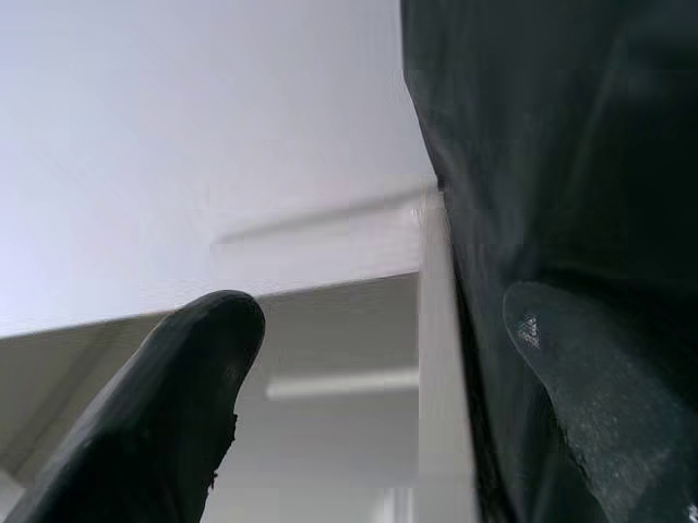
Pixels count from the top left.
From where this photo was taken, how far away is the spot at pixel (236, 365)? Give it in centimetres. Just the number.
8
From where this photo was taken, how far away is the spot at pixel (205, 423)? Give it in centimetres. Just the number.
7
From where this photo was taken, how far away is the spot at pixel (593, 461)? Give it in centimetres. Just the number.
7
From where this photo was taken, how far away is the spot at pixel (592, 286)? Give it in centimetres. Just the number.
7
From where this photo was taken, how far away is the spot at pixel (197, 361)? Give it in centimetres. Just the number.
7
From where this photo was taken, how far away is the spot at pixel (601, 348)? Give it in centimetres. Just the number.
7
